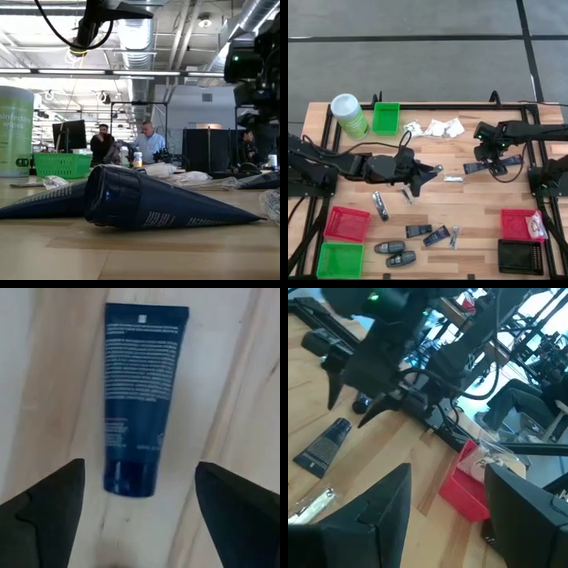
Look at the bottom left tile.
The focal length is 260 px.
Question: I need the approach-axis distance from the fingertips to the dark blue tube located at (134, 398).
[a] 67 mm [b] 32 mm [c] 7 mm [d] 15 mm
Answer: [b] 32 mm

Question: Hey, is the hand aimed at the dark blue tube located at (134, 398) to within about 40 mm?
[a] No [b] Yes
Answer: [b] Yes

